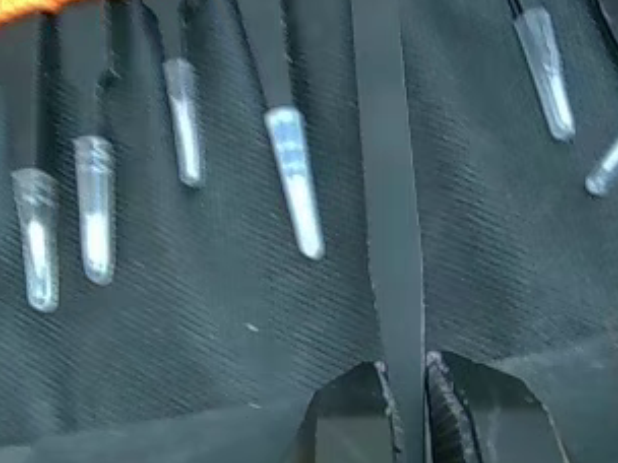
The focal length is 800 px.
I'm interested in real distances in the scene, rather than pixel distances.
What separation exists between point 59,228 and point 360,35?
0.203 ft

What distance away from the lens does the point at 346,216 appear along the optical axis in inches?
5.23

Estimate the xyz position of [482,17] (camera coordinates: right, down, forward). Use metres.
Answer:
(0.030, -0.037, 0.141)

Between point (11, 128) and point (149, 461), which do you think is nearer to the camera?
point (149, 461)

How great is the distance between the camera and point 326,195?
5.31 inches

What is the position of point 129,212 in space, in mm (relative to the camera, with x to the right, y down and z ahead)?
(-31, -3, 141)

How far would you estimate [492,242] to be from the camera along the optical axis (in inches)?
4.96

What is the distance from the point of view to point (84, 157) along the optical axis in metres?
0.14

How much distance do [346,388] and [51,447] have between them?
0.203 feet

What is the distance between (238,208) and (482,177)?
0.134ft

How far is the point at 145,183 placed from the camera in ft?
0.47

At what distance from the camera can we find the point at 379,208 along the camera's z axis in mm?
129

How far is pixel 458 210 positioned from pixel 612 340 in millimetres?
32

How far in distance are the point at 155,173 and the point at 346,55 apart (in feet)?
0.13

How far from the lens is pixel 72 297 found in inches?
5.41

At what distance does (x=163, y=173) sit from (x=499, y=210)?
0.190 feet

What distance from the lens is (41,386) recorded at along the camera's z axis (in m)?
0.13

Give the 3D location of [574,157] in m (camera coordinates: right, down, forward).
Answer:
(0.043, -0.012, 0.129)

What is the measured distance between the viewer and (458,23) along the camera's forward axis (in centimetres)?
14.1
